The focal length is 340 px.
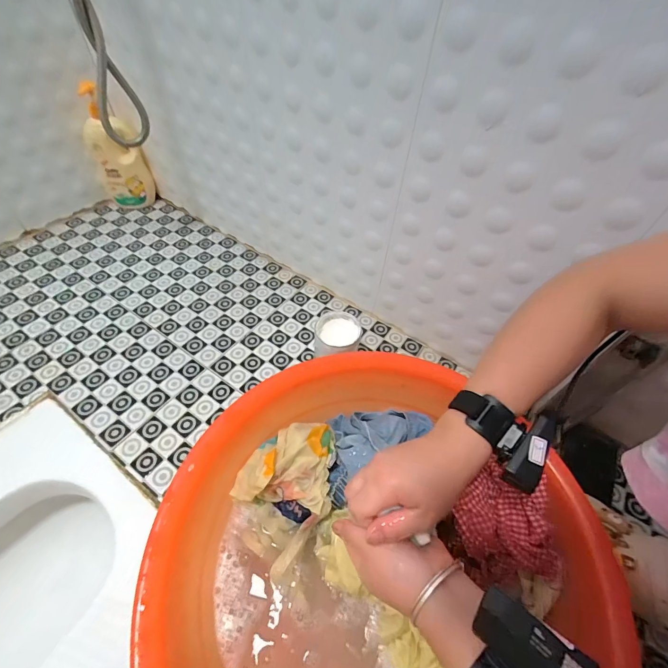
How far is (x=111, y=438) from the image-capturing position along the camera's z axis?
546mm

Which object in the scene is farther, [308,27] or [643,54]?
[308,27]

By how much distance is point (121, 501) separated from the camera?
49.3 centimetres

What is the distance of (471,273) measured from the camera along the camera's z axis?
1.687 feet

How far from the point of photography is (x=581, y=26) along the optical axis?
11.19 inches

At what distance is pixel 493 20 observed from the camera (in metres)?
0.32

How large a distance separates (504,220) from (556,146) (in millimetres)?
99

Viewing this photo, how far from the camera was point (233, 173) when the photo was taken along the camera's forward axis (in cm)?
69.0

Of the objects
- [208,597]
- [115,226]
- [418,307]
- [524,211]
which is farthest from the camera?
[115,226]

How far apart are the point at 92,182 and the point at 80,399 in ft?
1.82

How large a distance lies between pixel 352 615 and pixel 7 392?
628 millimetres

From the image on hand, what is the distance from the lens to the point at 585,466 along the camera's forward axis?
1.750 ft

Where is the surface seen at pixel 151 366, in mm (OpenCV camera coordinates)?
(-325, 57, 628)

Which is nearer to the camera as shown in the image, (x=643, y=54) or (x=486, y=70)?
(x=643, y=54)

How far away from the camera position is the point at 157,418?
566mm

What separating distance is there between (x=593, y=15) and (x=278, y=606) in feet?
2.12

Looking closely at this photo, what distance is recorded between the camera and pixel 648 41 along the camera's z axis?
10.68 inches

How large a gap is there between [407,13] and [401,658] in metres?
0.68

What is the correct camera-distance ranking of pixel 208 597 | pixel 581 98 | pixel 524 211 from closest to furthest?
pixel 581 98, pixel 208 597, pixel 524 211

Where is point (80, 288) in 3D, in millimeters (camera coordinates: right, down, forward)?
(-519, -94, 724)

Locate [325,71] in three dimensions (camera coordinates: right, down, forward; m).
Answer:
(-0.010, -0.344, 0.449)

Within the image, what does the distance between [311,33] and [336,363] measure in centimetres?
42.2

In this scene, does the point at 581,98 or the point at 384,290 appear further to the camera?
the point at 384,290
